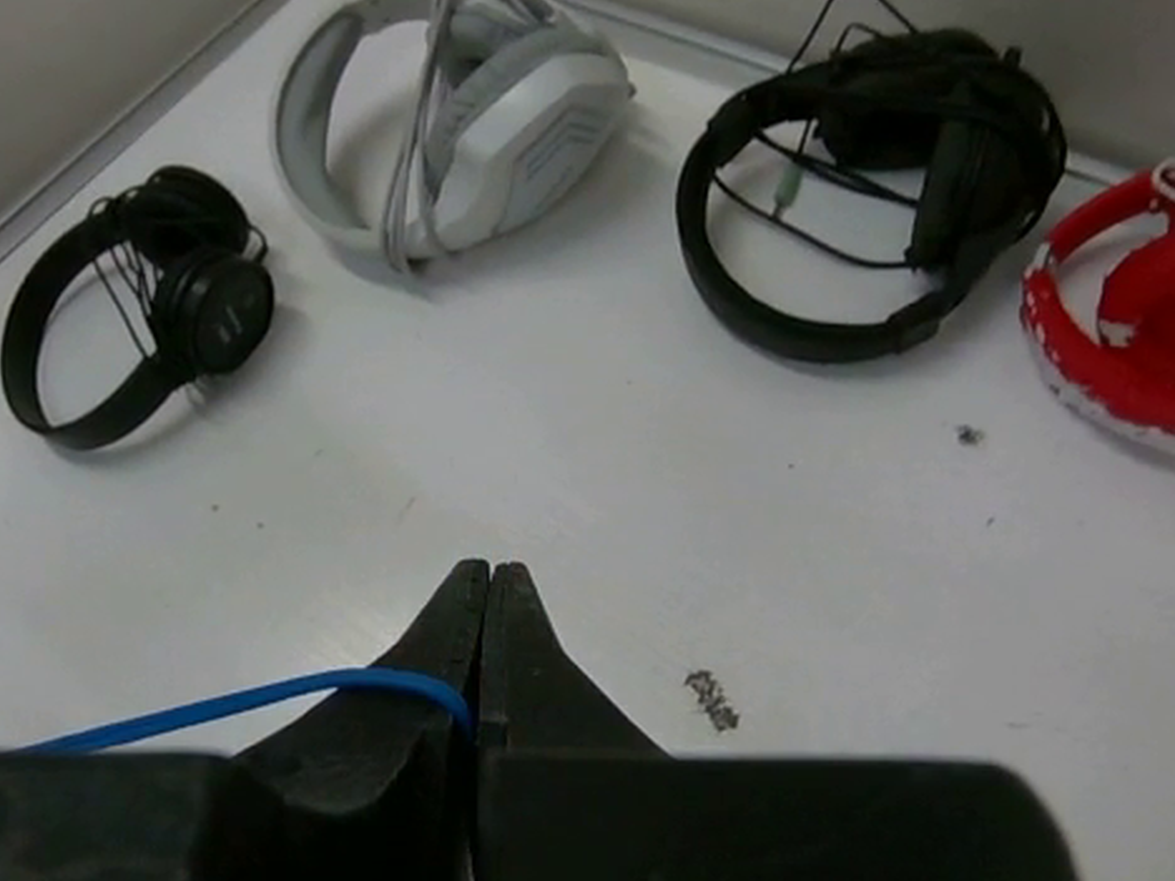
Going by the picture, should the black headset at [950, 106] be shifted right or left to make it less off-centre?
Left.
With col = 1 - int(2 * x / width), which index would the black headset get, column 0 or column 1?
Column 0.
